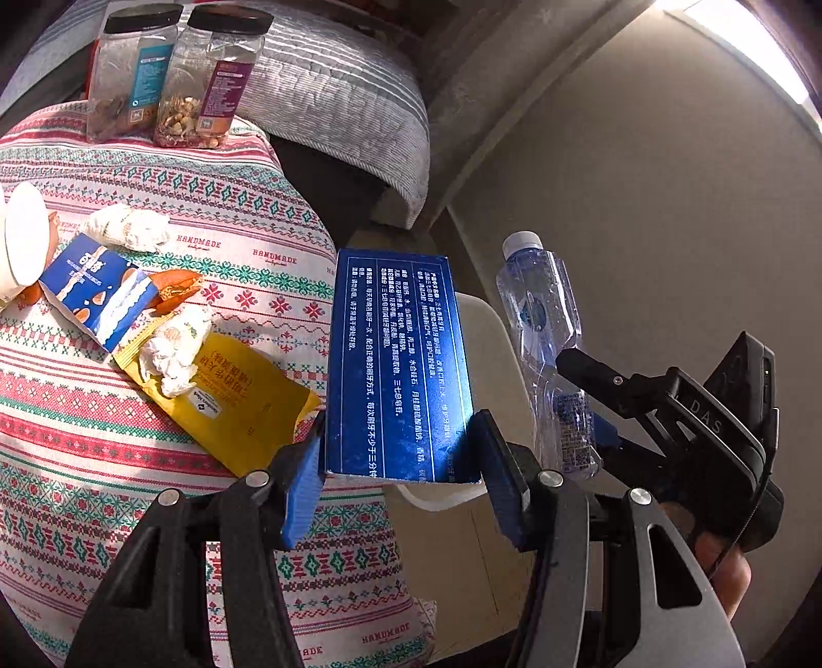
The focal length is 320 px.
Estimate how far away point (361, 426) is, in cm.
10.7
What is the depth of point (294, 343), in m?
0.23
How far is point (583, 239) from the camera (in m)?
0.57
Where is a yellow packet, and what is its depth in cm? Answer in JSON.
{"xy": [231, 406], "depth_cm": 17.4}
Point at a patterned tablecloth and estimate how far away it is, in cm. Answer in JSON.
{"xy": [154, 437], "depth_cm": 14.5}
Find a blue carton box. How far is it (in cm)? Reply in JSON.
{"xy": [398, 360], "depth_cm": 12.0}
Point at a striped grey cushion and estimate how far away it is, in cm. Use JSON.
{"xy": [334, 103], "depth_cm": 32.3}
